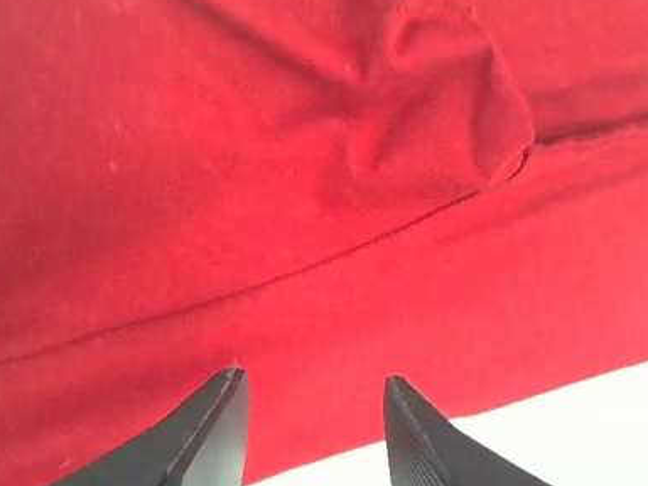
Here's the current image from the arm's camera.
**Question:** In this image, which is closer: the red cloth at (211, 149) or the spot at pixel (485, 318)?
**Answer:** the red cloth at (211, 149)

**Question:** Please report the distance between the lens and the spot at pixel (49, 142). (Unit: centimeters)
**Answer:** 19.3 cm

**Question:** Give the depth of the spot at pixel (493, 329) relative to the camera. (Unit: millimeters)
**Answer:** 277 mm

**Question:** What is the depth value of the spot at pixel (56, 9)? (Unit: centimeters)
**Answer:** 18.6 cm

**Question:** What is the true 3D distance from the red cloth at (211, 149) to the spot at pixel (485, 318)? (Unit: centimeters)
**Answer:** 13.4 cm

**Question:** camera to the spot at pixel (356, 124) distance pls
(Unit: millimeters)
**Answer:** 224 mm

